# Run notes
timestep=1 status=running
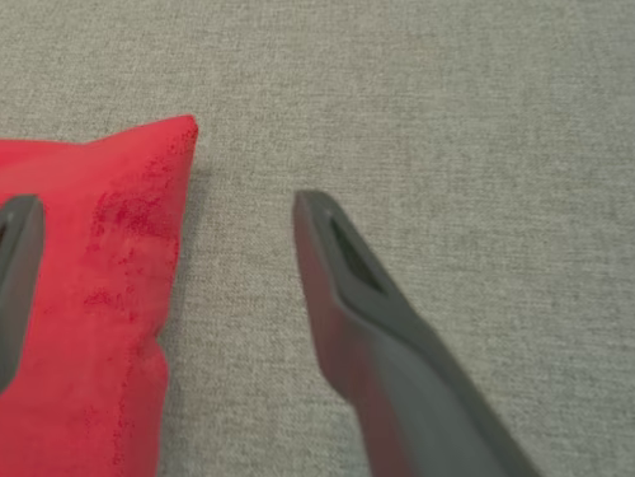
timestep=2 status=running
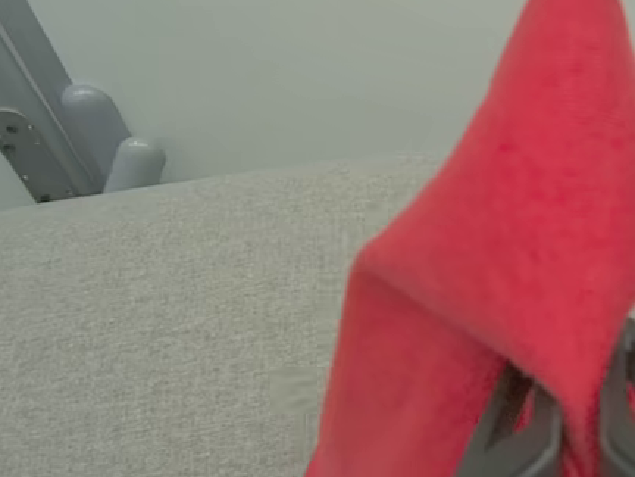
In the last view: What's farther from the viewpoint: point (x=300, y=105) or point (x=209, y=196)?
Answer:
point (x=300, y=105)
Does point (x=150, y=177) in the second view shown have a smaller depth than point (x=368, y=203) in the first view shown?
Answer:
no
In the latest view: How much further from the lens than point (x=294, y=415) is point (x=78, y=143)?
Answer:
roughly 45.9 centimeters
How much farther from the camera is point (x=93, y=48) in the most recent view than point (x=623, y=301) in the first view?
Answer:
50.1 centimeters
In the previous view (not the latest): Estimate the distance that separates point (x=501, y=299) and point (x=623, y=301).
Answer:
roughly 3.1 centimeters
